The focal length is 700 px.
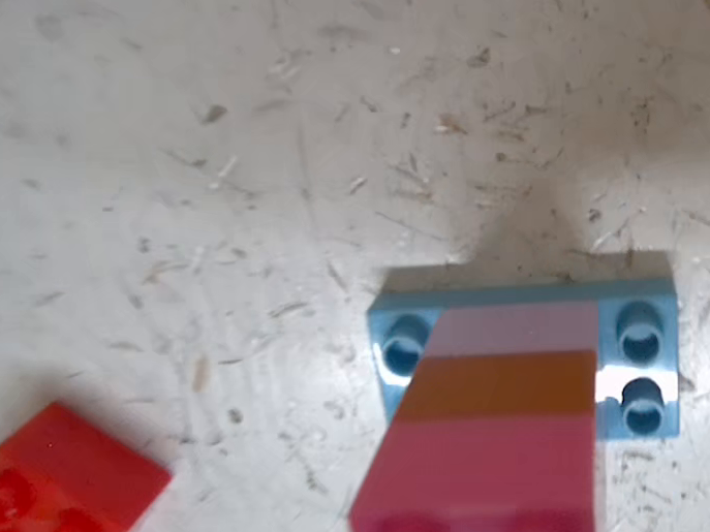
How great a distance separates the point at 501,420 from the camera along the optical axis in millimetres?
102

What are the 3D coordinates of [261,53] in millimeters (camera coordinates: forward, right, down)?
(148, -16, -39)

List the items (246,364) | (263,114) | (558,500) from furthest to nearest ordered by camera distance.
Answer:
(246,364) > (263,114) > (558,500)

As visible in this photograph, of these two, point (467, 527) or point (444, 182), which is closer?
point (467, 527)

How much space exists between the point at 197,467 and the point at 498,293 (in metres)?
0.088

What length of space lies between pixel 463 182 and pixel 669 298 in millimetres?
48

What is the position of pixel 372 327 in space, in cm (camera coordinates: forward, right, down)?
(14.8, 0.5, 1.2)

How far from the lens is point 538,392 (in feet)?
0.350

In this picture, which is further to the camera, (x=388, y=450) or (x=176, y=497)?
(x=176, y=497)

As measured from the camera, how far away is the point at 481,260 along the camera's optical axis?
0.148 metres

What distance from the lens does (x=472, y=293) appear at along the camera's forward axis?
0.147 m

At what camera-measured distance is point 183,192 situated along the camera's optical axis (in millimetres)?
162

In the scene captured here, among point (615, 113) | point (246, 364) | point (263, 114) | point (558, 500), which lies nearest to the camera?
point (558, 500)

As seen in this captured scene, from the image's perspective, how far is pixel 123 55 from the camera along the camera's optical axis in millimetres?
156

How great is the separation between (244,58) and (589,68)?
6.8 centimetres

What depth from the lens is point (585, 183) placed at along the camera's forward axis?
13.7 centimetres

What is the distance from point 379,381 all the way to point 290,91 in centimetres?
5.7

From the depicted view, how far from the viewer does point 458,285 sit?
151 mm

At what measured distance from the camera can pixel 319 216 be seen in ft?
0.510

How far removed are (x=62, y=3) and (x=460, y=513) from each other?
122mm

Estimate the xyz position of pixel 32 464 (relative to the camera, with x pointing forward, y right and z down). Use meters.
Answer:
(0.174, -0.065, 0.040)

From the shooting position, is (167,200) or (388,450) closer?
(388,450)

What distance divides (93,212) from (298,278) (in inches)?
1.72
